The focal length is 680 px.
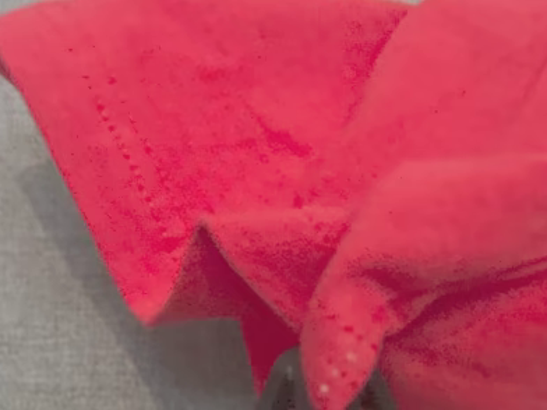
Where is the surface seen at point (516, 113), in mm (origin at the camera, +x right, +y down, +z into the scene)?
(47, -18, 133)

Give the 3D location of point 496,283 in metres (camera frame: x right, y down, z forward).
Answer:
(0.033, 0.011, 0.099)

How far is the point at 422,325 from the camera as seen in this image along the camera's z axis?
10.0cm

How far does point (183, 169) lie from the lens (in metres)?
0.14

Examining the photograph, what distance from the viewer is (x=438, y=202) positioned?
92mm

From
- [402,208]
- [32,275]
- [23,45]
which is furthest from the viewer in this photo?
[32,275]

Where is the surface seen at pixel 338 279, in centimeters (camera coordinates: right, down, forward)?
(0.9, 1.0, 9.3)

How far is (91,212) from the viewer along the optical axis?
13.3 cm

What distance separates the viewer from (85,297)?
159 mm

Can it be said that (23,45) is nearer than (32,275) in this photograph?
Yes

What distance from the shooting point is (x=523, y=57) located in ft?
0.46

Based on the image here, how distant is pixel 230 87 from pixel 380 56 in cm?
3.3

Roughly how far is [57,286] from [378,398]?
0.10 m

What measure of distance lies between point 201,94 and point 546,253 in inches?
3.16

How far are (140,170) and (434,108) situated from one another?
0.06 meters

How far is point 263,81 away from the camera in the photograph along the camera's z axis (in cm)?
15.2

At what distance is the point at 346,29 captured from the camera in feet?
0.52

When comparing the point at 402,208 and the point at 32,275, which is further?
the point at 32,275

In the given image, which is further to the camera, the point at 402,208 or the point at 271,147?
the point at 271,147

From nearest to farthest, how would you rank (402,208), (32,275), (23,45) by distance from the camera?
1. (402,208)
2. (23,45)
3. (32,275)

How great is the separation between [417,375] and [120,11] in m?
0.10

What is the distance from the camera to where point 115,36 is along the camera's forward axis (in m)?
0.15

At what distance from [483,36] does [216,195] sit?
0.210ft
